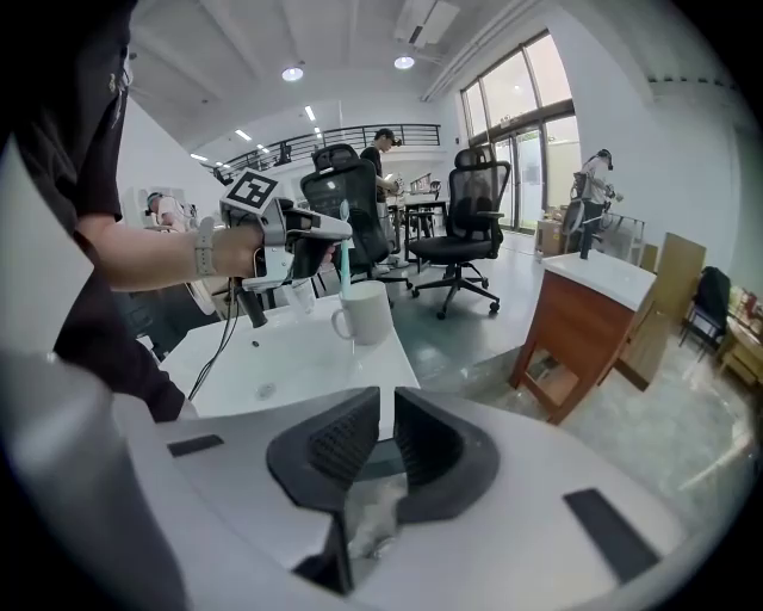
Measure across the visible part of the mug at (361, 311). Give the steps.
Physical span ≈ 10.8 cm
Edges: (361, 282), (361, 344)
Span in pixels = 344 − 282 = 62 px
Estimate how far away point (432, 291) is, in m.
1.52
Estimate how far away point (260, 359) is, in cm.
40.9
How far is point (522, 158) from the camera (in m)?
2.59
